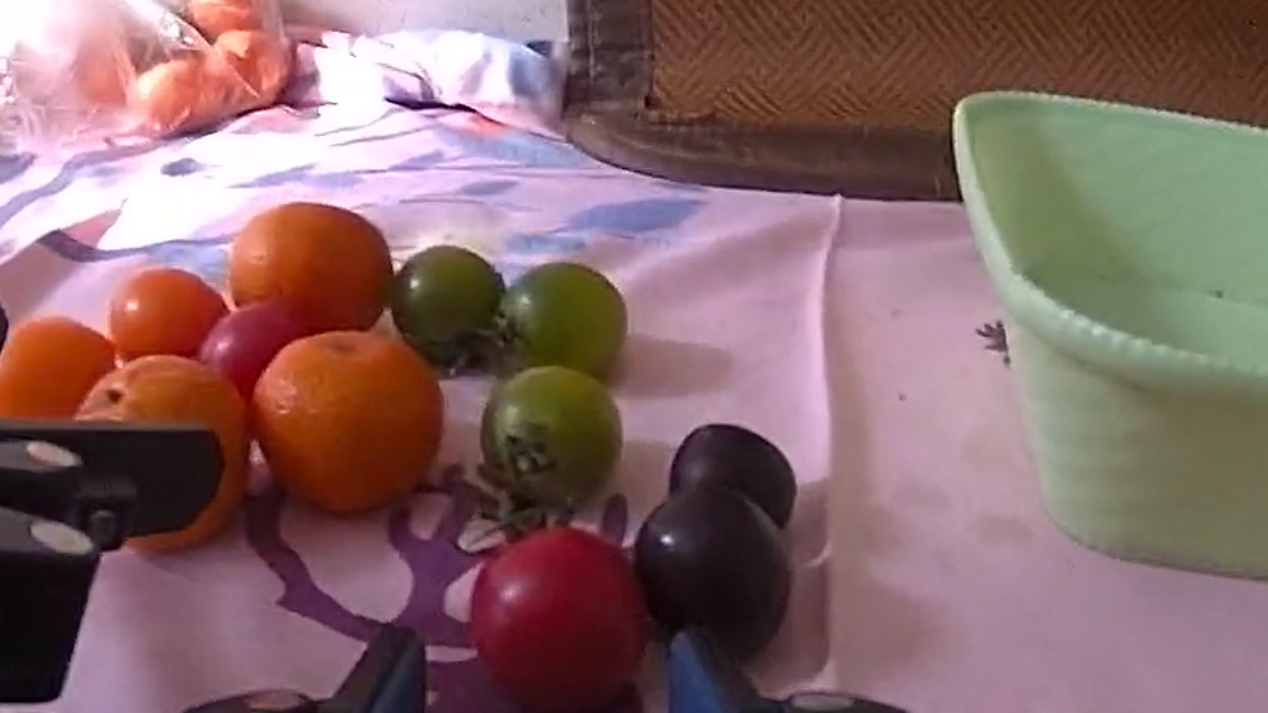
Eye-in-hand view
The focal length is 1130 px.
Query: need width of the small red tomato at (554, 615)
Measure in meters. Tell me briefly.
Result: It measures about 0.027 metres.
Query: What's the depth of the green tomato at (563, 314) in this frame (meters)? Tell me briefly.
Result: Around 0.252 metres.
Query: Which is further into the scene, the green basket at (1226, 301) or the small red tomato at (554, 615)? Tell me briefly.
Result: It would be the green basket.
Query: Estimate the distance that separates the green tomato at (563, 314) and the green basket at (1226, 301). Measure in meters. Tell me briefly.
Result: Close to 0.206 metres.
